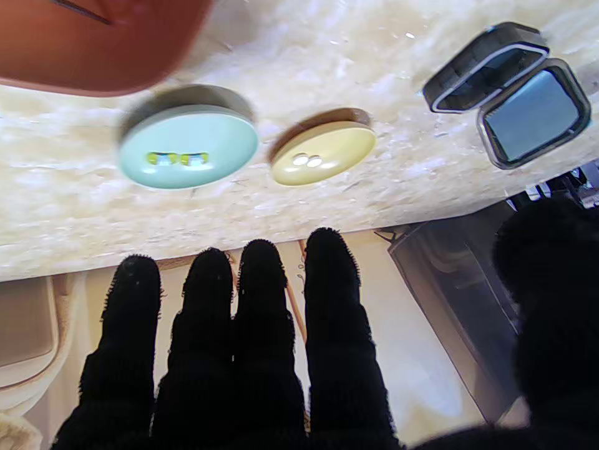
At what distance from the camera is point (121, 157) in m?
0.214

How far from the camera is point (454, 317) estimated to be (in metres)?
0.849

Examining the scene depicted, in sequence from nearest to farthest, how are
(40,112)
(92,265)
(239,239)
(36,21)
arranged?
1. (36,21)
2. (40,112)
3. (92,265)
4. (239,239)

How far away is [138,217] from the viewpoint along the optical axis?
0.362m

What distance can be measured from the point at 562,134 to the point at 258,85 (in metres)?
0.227

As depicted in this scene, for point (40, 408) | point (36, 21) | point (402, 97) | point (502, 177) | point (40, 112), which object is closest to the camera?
point (36, 21)

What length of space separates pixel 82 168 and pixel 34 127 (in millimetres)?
57

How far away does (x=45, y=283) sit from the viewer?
0.433 meters

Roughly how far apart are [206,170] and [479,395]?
0.746 metres

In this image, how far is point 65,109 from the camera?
0.185 meters

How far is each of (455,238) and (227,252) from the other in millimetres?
680

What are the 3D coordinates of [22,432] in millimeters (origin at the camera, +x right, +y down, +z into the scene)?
(-299, 224, 343)

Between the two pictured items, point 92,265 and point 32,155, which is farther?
point 92,265

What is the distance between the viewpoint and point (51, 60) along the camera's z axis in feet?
0.398

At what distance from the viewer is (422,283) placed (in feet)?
2.749

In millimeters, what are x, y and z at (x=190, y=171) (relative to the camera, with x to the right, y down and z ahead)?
(-89, -43, 272)

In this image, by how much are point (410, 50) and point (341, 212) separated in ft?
1.216

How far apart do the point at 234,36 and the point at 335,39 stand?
0.062 meters

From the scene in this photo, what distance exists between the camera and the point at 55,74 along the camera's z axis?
0.122 m

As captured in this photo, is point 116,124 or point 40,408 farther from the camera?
point 40,408

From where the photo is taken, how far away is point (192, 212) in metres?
0.393

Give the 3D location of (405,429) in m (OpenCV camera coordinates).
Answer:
(0.180, 0.349, 0.599)

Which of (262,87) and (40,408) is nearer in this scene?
(262,87)
